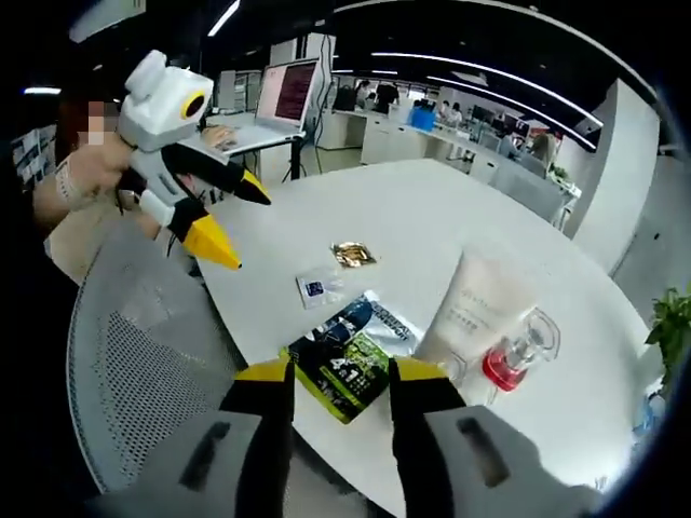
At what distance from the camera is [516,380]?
0.352 feet

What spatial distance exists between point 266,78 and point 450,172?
2.974ft

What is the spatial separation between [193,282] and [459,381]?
363 millimetres

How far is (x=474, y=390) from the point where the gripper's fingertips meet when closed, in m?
0.085

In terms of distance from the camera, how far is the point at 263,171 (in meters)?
1.953

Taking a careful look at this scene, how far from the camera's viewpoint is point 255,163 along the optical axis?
1959mm

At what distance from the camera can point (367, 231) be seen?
17.95 inches

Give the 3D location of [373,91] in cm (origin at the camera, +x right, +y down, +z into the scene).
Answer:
(64.4, -365.5, 393.0)

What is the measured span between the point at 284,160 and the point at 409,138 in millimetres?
1488

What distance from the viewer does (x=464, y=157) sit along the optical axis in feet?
8.982

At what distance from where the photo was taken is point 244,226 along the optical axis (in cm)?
43.1

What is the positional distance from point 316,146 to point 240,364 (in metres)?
3.877

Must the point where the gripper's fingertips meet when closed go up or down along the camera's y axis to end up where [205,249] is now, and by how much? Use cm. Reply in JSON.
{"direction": "up", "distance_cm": 6.2}

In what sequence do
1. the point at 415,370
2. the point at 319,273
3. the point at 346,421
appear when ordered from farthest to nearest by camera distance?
the point at 319,273 > the point at 346,421 > the point at 415,370

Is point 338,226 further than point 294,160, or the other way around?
point 294,160

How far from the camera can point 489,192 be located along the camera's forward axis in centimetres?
81.8

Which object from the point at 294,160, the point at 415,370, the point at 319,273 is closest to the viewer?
the point at 415,370

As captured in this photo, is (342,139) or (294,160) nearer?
(294,160)

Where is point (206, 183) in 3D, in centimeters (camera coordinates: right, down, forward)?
(-14.6, -8.0, 20.2)

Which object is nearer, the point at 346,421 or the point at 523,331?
the point at 523,331

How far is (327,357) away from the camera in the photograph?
24.3cm

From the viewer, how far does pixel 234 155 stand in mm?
467

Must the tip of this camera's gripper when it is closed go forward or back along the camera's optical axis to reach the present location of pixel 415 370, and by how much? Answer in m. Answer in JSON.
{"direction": "back", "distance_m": 0.037}

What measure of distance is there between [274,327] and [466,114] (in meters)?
5.679

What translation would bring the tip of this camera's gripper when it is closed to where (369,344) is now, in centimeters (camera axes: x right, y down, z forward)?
(2.1, 4.9, 13.4)

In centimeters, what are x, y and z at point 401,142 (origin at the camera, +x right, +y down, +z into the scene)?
(70.7, -142.6, 246.8)

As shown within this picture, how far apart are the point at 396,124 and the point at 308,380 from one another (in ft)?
9.513
